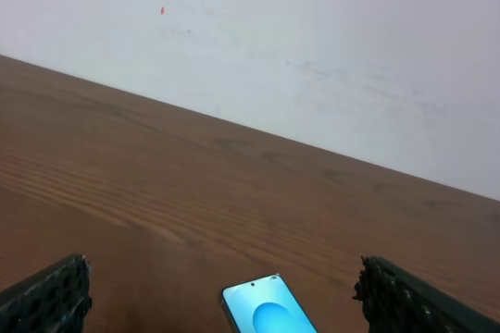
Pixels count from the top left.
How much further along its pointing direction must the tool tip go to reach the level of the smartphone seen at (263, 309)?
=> 11.2 centimeters forward.
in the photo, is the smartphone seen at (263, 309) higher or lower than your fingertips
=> In the photo, the smartphone seen at (263, 309) appears lower than the fingertips.
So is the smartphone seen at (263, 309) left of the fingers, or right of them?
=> Hmm, right.
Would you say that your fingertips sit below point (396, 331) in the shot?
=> No.
